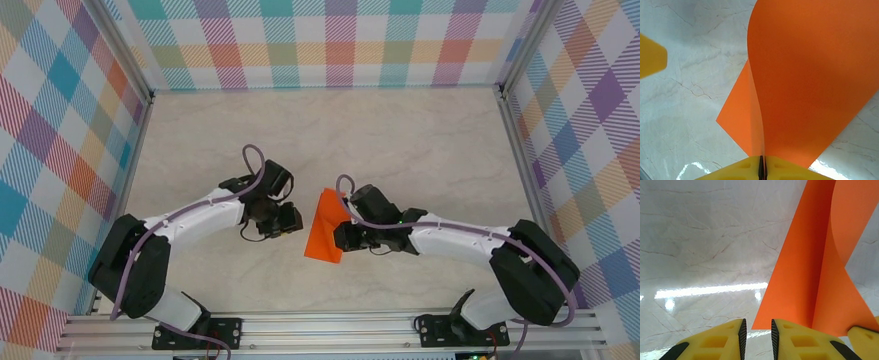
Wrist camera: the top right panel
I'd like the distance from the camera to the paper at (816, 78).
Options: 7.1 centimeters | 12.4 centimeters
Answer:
12.4 centimeters
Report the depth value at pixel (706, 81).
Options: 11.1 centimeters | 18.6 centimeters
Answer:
18.6 centimeters
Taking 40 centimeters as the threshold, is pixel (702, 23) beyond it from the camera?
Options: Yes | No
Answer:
No
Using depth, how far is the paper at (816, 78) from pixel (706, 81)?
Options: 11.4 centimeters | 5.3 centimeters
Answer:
11.4 centimeters
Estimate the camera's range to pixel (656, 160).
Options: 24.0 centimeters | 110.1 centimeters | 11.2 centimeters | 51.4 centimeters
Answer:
24.0 centimeters
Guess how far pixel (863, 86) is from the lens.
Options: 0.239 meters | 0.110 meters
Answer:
0.110 meters
